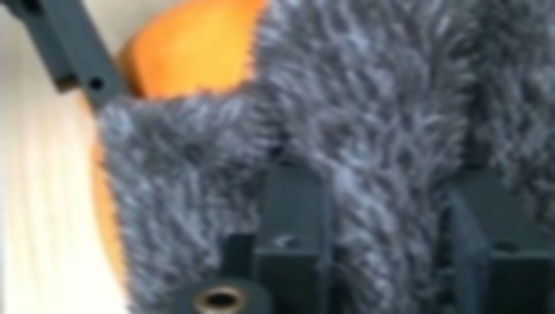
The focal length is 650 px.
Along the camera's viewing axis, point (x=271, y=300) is 6.9 cm out.
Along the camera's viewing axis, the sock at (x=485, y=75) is 8.9 cm out.
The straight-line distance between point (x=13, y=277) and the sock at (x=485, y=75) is 20.9 cm.
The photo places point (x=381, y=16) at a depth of 8.3 cm.
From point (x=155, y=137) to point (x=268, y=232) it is 2.7 cm.
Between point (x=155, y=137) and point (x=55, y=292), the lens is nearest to point (x=155, y=137).
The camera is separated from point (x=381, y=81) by 8.4 cm.
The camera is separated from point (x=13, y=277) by 24.5 cm.
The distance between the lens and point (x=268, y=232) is 7.6 cm.
